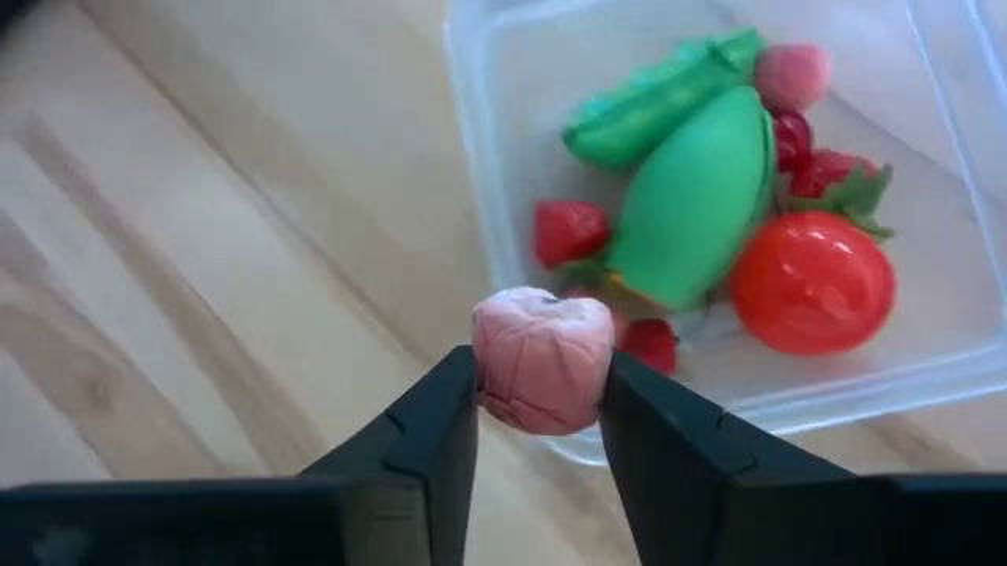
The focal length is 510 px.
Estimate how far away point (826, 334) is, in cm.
18.3
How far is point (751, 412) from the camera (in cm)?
22.0
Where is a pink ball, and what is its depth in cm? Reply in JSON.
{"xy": [543, 359], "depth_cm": 9.4}
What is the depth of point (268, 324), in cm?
24.6
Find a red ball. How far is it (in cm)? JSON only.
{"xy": [812, 283], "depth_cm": 18.1}
